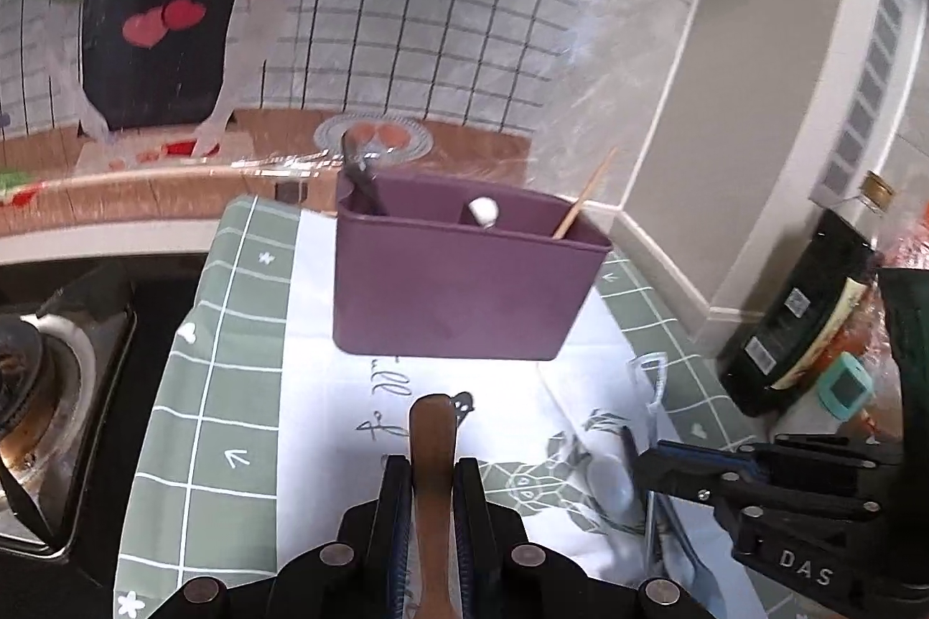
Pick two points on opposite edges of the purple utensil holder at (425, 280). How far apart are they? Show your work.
True size ≈ 13.5 cm
Opposite edges: (469, 358), (475, 181)
Size in the image = √((475 - 469)² + (358 - 181)²) = 177 px
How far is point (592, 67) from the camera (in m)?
0.375
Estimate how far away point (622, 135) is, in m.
0.438
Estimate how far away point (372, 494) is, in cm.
24.0
